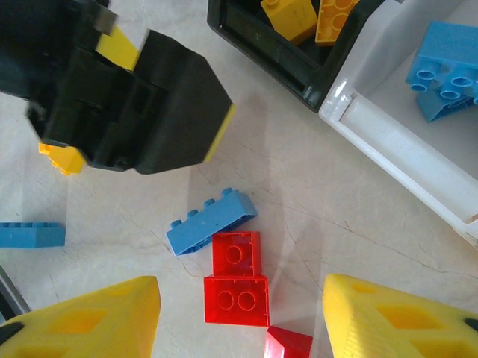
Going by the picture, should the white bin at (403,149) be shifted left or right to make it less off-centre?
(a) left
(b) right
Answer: a
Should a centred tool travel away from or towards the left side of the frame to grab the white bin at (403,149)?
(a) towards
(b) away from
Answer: b
